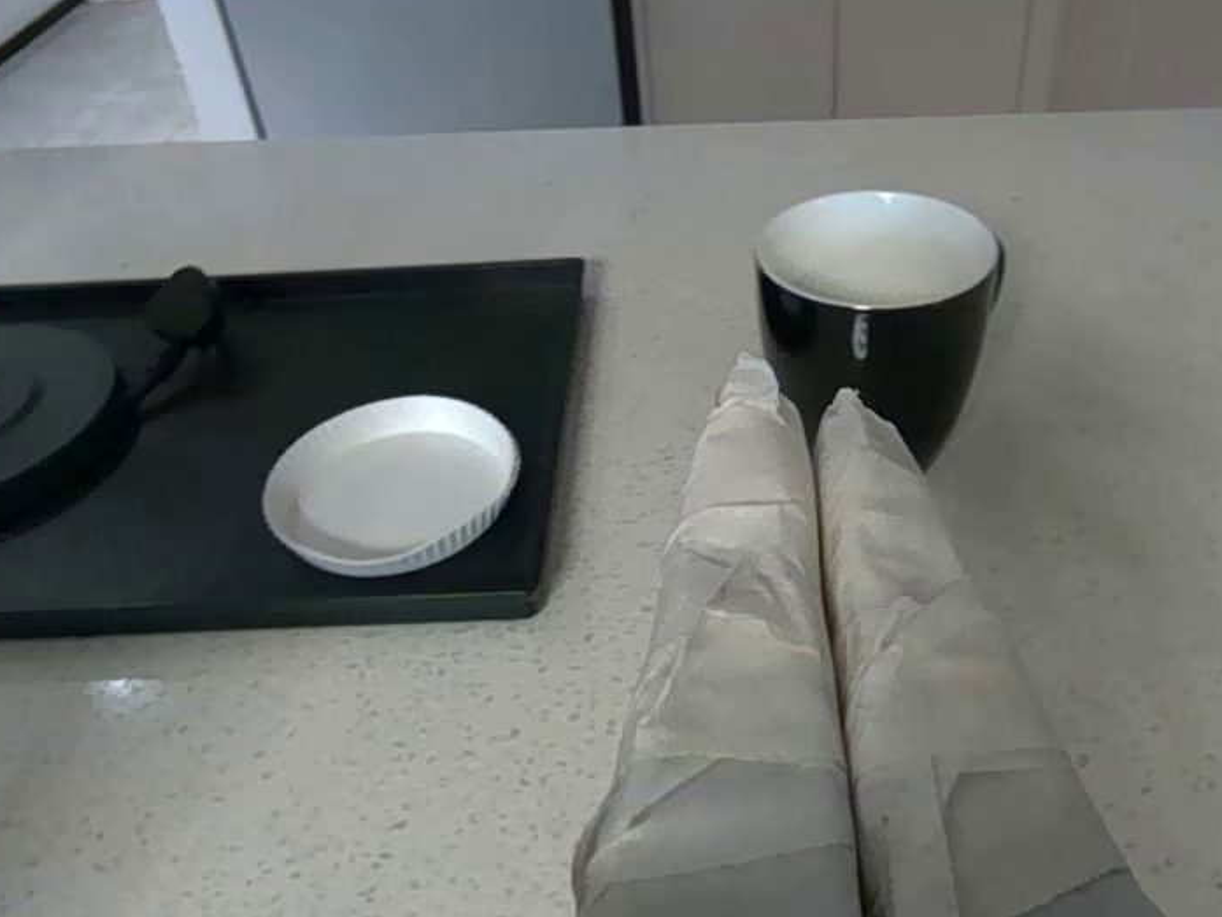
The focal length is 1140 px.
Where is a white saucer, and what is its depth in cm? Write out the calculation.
Location: (391, 483)
Edge pixels: (270, 527), (516, 445)
Apparent size = √((516 - 270)² + (527 - 445)²) = 259 px
Real size ≈ 10.1 cm
Distance from the camera = focal length × real size / apparent size = 1140 × 10.1 / 259 = 44.5 cm
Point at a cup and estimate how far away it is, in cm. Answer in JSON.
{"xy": [873, 260], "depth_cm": 45.1}
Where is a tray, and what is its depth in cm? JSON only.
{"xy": [156, 558], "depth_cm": 44.3}
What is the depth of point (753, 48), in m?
1.88
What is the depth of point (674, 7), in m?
1.84
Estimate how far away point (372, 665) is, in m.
0.40
